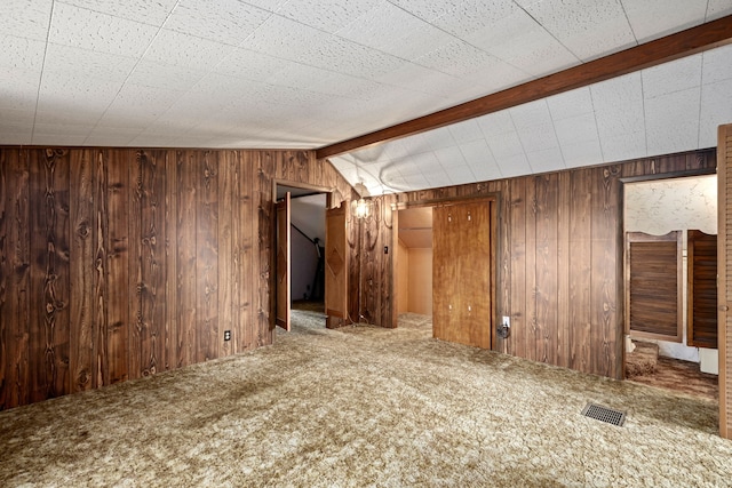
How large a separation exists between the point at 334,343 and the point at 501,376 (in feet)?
6.65

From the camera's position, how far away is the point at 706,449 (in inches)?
84.1

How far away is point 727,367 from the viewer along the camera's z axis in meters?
2.23

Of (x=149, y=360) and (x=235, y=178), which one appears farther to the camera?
(x=235, y=178)

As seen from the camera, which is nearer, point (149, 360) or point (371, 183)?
point (149, 360)

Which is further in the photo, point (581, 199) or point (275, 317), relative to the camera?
point (275, 317)

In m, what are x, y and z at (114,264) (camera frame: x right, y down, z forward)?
(-2.32, 0.19, 3.20)

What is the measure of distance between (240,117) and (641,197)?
4.82 meters

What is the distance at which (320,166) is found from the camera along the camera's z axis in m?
4.94

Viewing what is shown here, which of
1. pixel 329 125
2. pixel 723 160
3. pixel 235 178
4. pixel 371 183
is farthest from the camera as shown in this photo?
pixel 371 183

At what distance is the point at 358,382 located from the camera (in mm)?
3168

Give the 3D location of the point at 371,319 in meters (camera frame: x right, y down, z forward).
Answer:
(0.08, 1.19, 5.45)

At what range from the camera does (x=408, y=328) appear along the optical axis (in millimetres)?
5191

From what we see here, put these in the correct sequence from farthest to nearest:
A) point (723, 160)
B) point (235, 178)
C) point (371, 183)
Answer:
point (371, 183), point (235, 178), point (723, 160)

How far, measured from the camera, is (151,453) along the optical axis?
6.88 ft

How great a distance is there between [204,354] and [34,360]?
1.35 meters

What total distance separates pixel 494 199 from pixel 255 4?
3430 millimetres

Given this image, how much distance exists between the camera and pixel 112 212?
319 centimetres

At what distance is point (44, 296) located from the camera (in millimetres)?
2838

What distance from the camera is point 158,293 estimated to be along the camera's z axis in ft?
11.3

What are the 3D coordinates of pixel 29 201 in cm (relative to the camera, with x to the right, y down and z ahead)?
(-271, -34, 278)

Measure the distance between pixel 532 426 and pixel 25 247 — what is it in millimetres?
4078

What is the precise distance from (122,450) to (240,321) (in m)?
1.98
